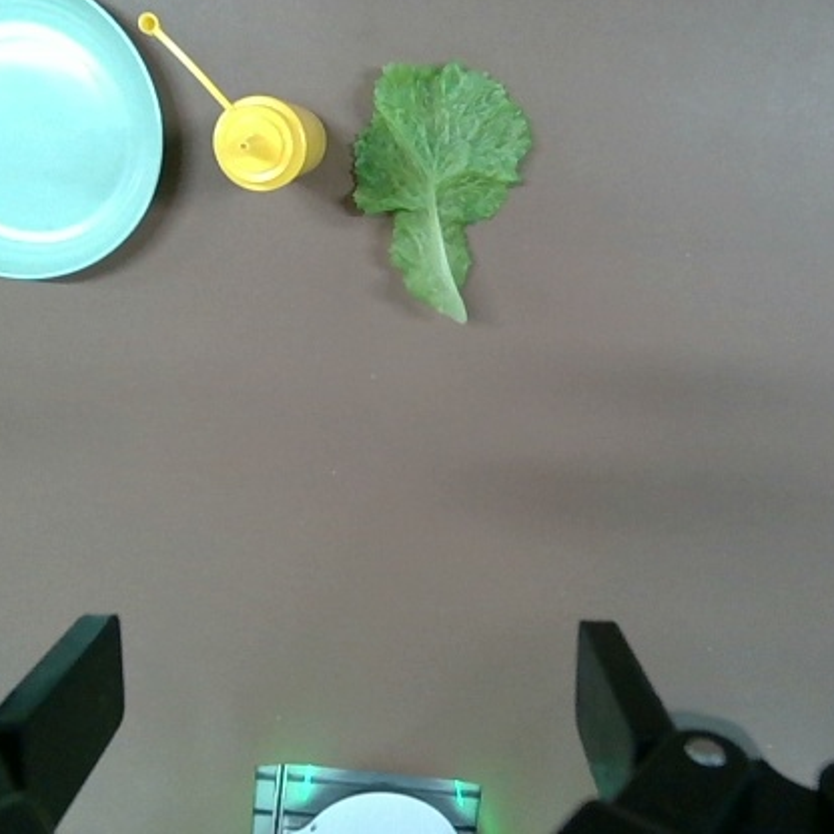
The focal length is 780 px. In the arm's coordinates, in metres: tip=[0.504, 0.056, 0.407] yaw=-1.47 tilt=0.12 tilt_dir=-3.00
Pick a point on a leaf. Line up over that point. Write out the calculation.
Leaf: pixel (446, 141)
Spot straight below the gripper: (384, 305)
Offset right in the image ≈ 0.043 m
Offset up in the image ≈ 0.113 m
Image right, in the arm's axes = (cos(yaw), sin(yaw)) = (cos(-1.47), sin(-1.47)) = (0.101, -0.995)
Image up, in the arm's axes = (-sin(yaw), cos(yaw)) = (0.995, 0.101)
Move = offset right × image right + offset up × image up = 0.043 × (0.101, -0.995) + 0.113 × (0.995, 0.101) = (0.117, -0.031) m
Target = tip + move = (0.504, 0.056) + (0.117, -0.031) = (0.621, 0.025) m
Length of the move = √(0.117² + (-0.031)²) = 0.121 m
Lined up to begin with (within 0.02 m)? 0.121 ≥ 0.02, so no
